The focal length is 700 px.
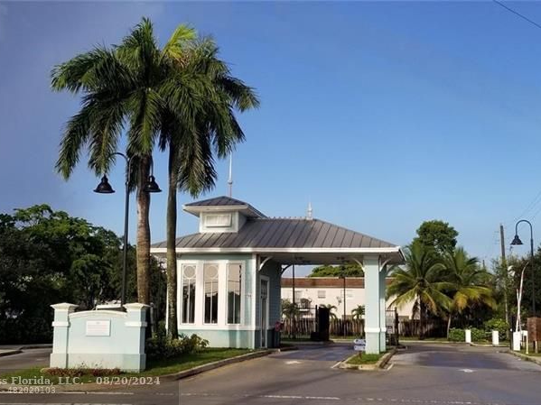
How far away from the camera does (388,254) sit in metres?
27.1

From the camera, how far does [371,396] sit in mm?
14651

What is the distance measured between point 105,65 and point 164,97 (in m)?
2.05

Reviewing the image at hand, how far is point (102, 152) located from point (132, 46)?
3583mm

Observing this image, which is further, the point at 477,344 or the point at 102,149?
the point at 477,344

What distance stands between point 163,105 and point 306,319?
109ft

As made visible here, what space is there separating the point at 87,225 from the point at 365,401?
43652mm

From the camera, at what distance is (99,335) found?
1777 cm

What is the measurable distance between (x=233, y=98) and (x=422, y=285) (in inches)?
1223

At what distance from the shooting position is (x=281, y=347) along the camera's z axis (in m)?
31.0

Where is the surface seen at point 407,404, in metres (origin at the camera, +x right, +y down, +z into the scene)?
(2.62, 3.87, 13.50)

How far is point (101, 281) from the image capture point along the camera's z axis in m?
53.7

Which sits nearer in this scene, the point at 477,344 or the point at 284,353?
the point at 284,353

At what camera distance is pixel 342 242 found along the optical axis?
1077 inches

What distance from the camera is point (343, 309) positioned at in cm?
6000

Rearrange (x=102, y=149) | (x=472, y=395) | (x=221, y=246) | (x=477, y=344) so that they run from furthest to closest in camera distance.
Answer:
(x=477, y=344) > (x=221, y=246) > (x=102, y=149) > (x=472, y=395)

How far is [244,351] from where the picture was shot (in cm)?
2533

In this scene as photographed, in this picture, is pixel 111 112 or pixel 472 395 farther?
pixel 111 112

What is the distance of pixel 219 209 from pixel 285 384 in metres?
13.9

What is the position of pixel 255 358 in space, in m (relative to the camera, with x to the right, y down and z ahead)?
(-0.54, 5.48, 24.57)

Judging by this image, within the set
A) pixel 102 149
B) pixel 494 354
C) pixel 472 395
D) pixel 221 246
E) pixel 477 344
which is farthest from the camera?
pixel 477 344

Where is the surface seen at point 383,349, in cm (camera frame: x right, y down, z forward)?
(448, 585, 2803)

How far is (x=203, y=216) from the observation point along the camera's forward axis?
98.8ft
